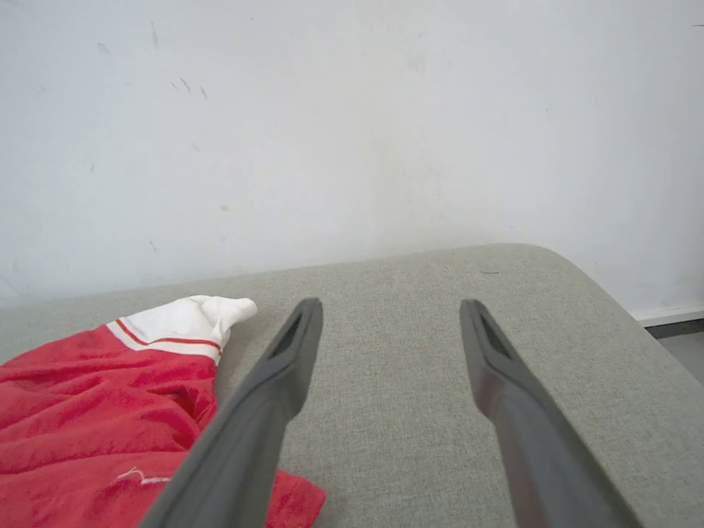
the surface at x=449, y=31 depth estimate ... 409 millimeters
the scuffed white wall located at x=364, y=111 distance from lens ... 461 millimeters
the surface at x=361, y=72 distance from lens ... 437 millimeters
distance camera to the surface at x=666, y=292 ... 632 millimeters
estimated depth of the surface at x=135, y=450 ... 203 millimeters
sensor-to-surface at x=435, y=86 distance ... 443 millimeters
